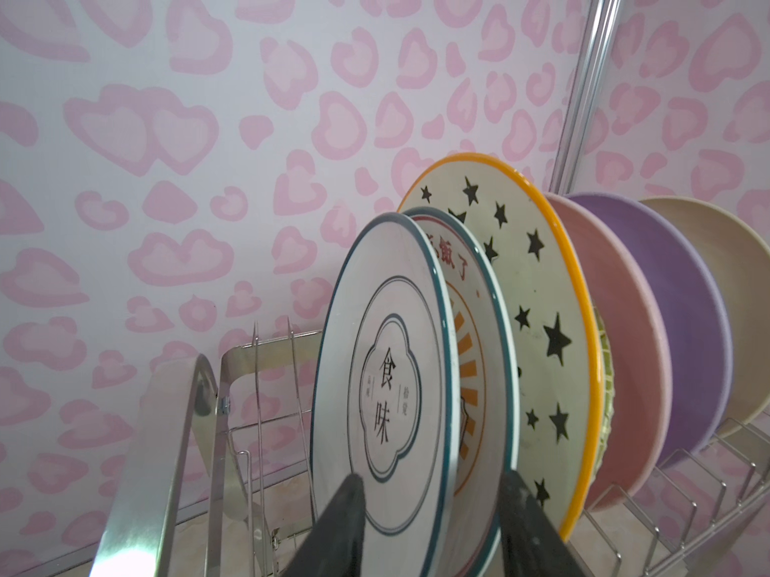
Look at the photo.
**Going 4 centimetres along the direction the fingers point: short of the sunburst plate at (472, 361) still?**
yes

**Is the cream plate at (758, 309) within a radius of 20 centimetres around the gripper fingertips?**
no

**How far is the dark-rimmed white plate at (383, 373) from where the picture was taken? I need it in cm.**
It's about 18.4 centimetres away.

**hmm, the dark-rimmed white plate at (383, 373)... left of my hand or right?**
I'd say left.

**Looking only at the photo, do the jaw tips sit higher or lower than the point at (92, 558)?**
In the photo, the jaw tips appear higher than the point at (92, 558).

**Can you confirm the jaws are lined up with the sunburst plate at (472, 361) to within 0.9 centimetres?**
no

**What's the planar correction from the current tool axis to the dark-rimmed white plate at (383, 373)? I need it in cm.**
It's 2.6 centimetres to the left and 2.8 centimetres down.

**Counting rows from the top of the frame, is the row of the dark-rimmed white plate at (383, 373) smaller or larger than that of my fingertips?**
The row number is smaller for the dark-rimmed white plate at (383, 373).

